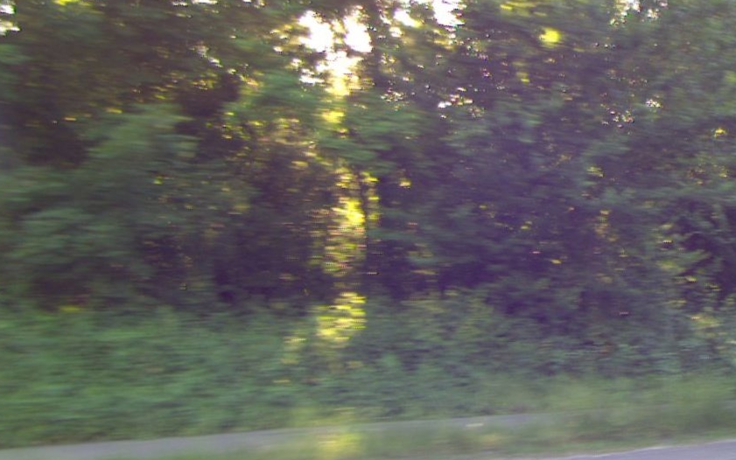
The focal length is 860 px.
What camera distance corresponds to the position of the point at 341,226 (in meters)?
21.8

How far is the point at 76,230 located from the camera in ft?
42.9

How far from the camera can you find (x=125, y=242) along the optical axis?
1376 centimetres

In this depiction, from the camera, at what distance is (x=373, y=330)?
45.5 feet

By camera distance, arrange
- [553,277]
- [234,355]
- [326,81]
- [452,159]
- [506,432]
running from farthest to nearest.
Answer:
[326,81], [452,159], [553,277], [234,355], [506,432]

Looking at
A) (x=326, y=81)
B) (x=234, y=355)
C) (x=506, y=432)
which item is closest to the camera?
(x=506, y=432)

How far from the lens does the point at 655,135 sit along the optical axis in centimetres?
1370

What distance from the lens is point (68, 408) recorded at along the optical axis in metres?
10.6

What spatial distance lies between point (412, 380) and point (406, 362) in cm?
130

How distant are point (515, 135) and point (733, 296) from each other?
29.6ft

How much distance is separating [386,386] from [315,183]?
7.24m

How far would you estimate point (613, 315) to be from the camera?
48.9ft

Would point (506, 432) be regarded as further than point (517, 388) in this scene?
No

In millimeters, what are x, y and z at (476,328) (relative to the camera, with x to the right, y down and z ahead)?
(1808, 1564, 14169)

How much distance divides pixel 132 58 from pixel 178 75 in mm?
764

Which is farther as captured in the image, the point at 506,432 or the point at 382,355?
the point at 382,355

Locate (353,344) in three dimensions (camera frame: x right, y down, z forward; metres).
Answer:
(-0.18, 1.67, 13.33)

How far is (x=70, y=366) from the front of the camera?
11.5m

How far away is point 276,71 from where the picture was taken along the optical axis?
1424 centimetres

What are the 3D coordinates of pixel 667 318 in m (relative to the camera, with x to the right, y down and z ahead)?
(5.86, 1.65, 16.19)

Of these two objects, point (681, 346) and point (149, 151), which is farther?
point (681, 346)

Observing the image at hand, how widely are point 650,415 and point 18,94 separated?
11363 mm

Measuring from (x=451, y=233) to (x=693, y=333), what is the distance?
5.31 m
